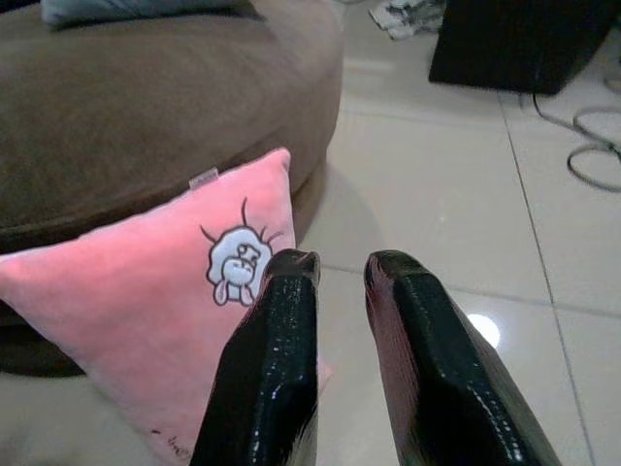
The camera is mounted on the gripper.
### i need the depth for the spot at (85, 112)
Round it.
38 cm

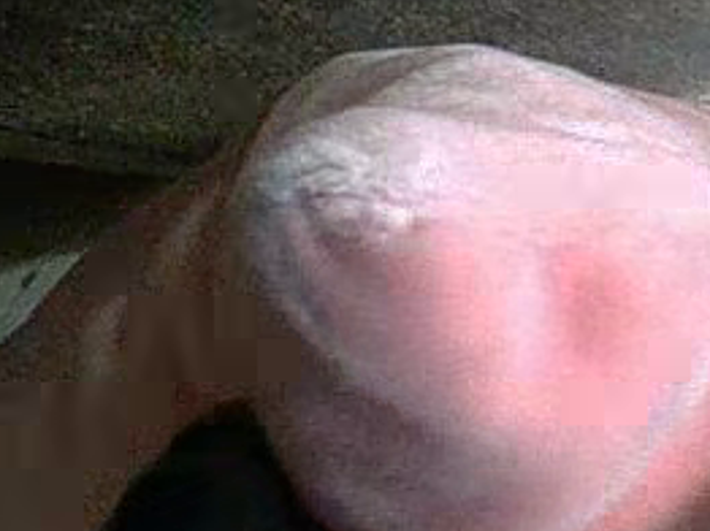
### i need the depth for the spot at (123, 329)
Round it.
13 cm

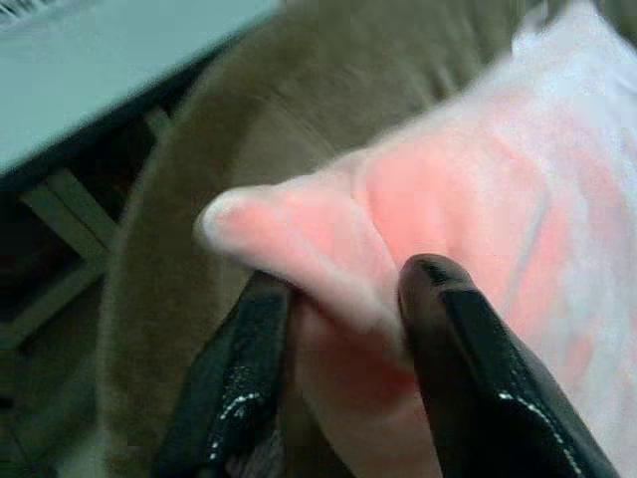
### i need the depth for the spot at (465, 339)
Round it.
7 cm

